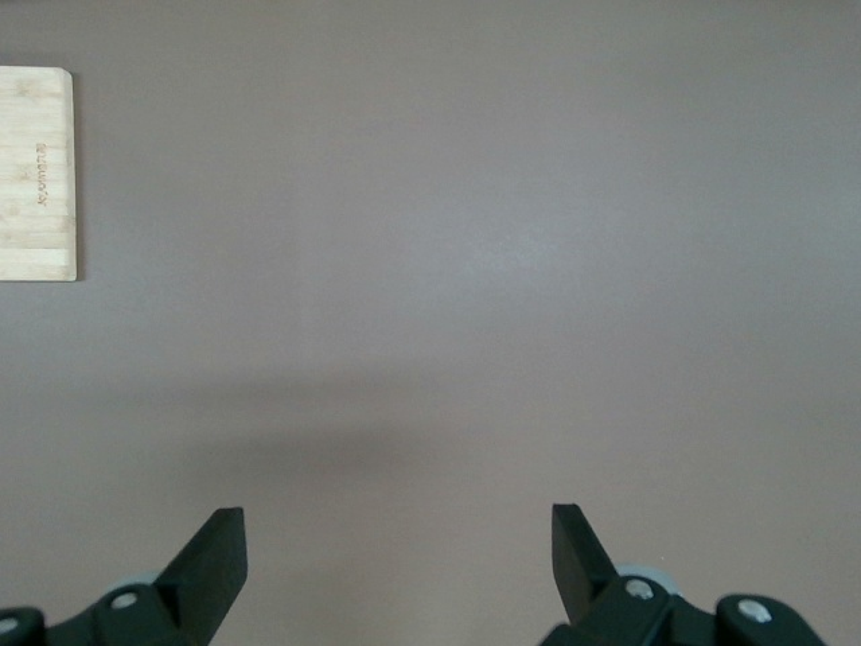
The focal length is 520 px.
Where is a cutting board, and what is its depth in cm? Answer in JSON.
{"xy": [36, 133], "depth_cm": 58.0}
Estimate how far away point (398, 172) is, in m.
0.601
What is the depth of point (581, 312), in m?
0.612
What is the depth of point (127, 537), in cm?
61.0
